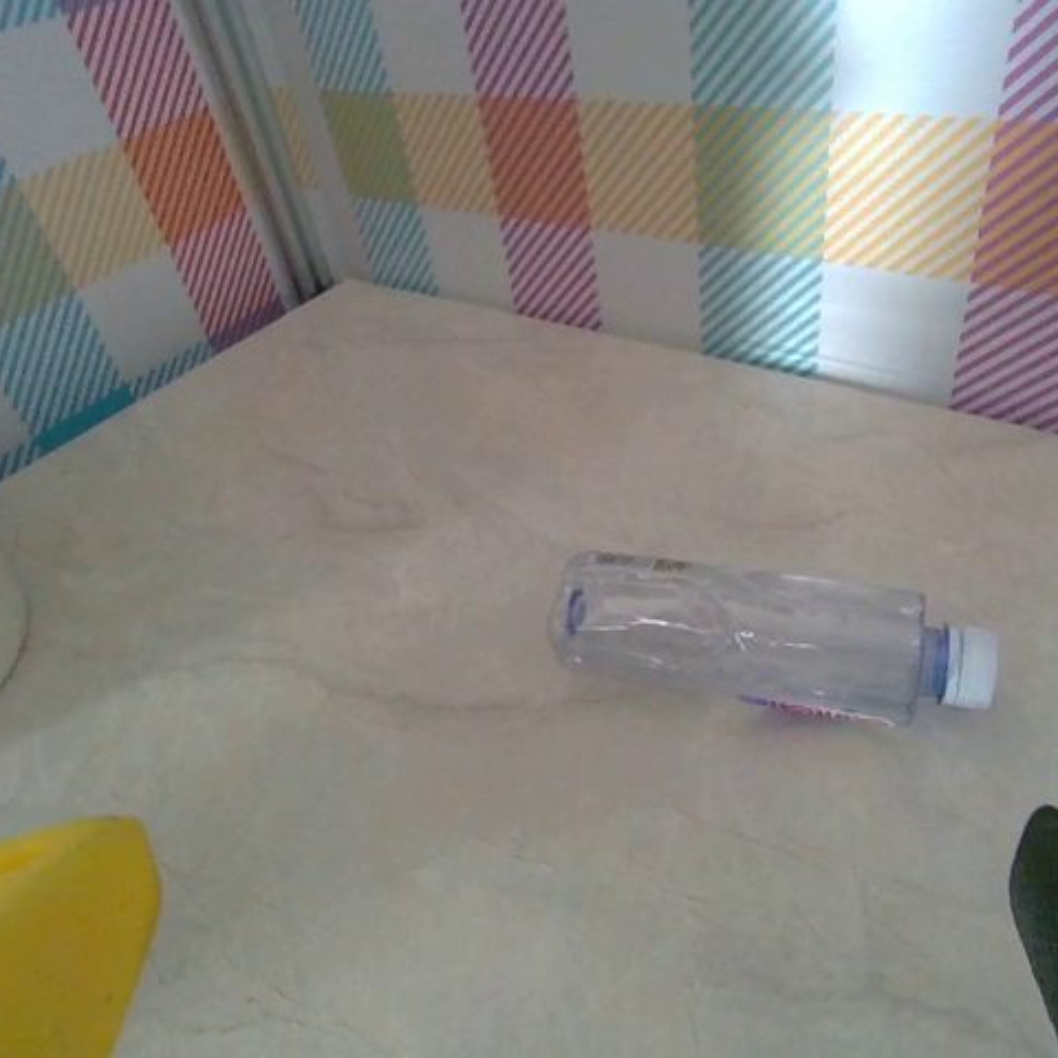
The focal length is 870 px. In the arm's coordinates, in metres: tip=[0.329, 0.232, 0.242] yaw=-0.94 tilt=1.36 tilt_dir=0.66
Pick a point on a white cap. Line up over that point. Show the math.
White cap: at (968, 666)
Going straight down, the gripper lands: below the image
Error right in the image ≈ 0.129 m
Error up in the image ≈ 0.178 m
Image right, in the arm's axes = (cos(yaw), sin(yaw)) = (cos(-0.94), sin(-0.94)) = (0.590, -0.808)
Image up, in the arm's axes = (-sin(yaw), cos(yaw)) = (0.808, 0.590)
Move = error right * image right + error up * image up = 0.129 * (0.590, -0.808) + 0.178 * (0.808, 0.590) = (0.220, 0.001) m
Goal = tip + move = (0.329, 0.232) + (0.220, 0.001) = (0.549, 0.233) m
Length of the move = sqrt(0.220^2 + 0.001^2) = 0.220 m
Lined up before the move (within 0.02 m)? 0.220 >= 0.02, so no
